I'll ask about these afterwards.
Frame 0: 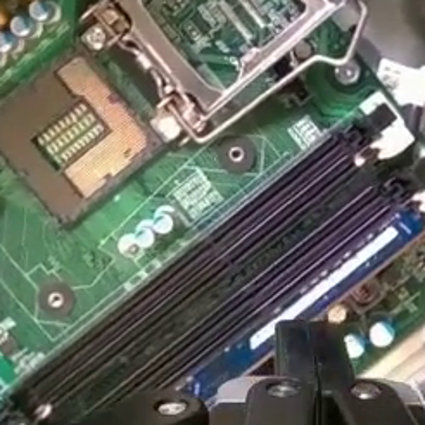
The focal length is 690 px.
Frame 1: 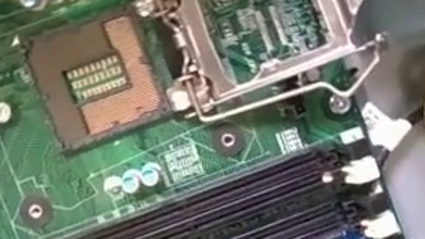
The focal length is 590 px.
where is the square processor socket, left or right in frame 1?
Left.

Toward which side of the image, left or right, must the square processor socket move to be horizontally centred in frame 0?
Right.

